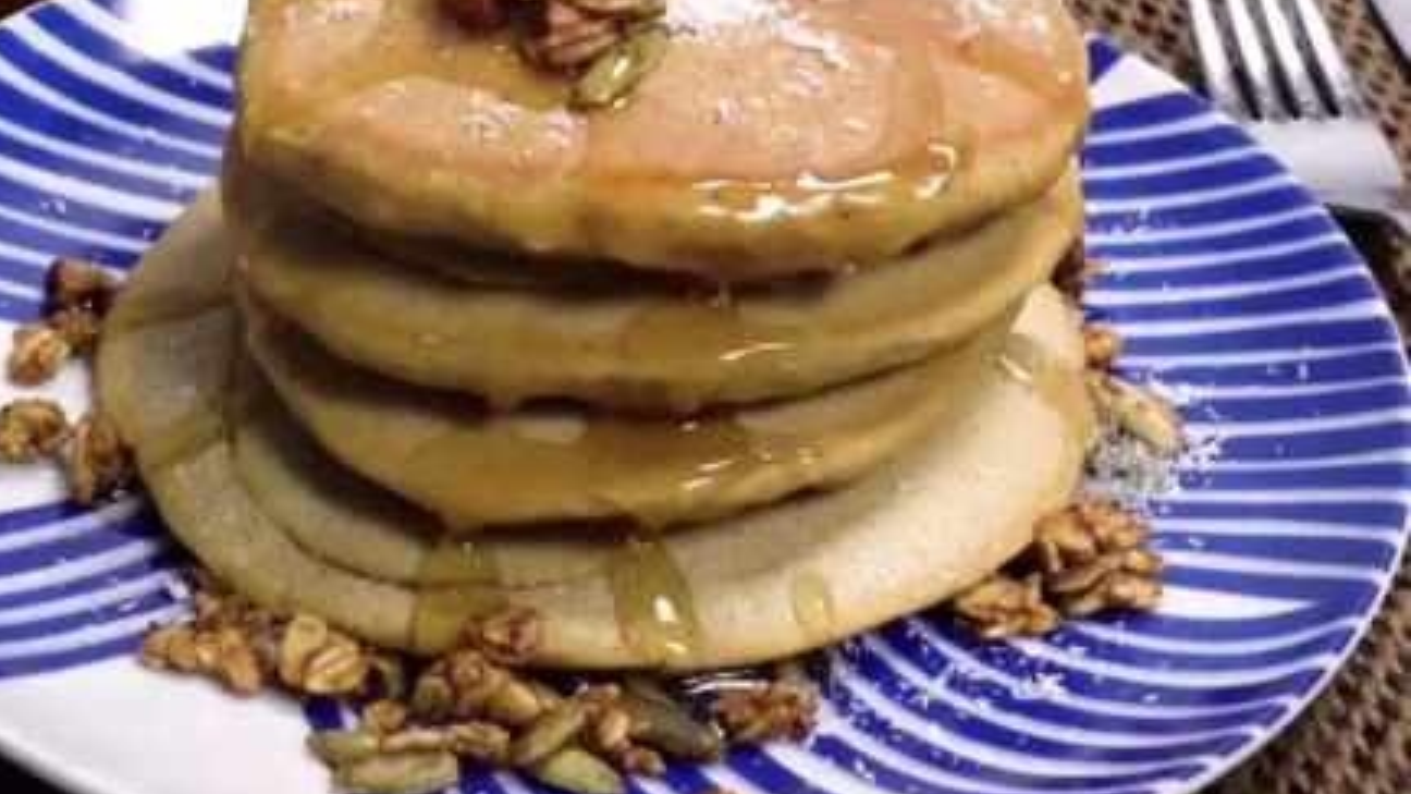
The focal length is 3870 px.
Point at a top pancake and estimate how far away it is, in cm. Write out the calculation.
Position in the image: (736, 119)
Edges: (240, 93), (1082, 80)
Size in pixels = √((1082 - 240)² + (93 - 80)²) = 842 px
True size ≈ 11.0 cm
Distance = focal length × true size / size in pixels = 3870 × 11.0 / 842 = 50.6 cm
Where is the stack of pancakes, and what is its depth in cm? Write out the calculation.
Position in the image: (628, 292)
Edges: (109, 400), (1069, 204)
Size in pixels = √((1069 - 109)² + (400 - 204)²) = 980 px
True size ≈ 13.0 cm
Distance = focal length × true size / size in pixels = 3870 × 13.0 / 980 = 51.3 cm
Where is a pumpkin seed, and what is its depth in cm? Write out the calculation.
Position in the image: (400, 776)
Edges: (334, 782), (455, 769)
Size in pixels = √((455 - 334)² + (782 - 769)²) = 122 px
True size ≈ 1.5 cm
Distance = focal length × true size / size in pixels = 3870 × 1.5 / 122 = 47.6 cm
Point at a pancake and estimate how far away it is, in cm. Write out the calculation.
Position in the image: (638, 576)
Edges: (138, 459), (1020, 537)
Size in pixels = √((1020 - 138)² + (537 - 459)²) = 885 px
True size ≈ 12.0 cm
Distance = focal length × true size / size in pixels = 3870 × 12.0 / 885 = 52.5 cm
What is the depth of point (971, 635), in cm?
51.9
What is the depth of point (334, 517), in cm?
52.4
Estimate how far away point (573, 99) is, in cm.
49.9
